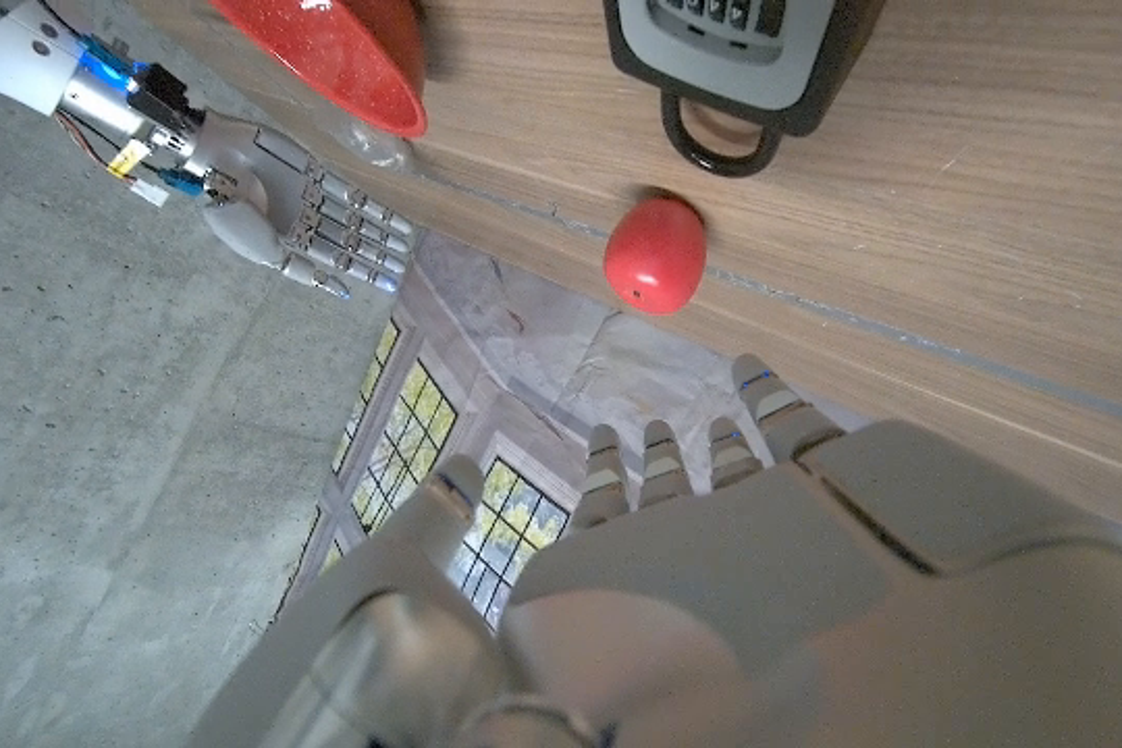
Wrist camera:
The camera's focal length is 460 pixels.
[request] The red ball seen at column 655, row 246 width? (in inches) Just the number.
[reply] 2.9
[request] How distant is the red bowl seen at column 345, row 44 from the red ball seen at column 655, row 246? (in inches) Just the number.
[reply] 9.9
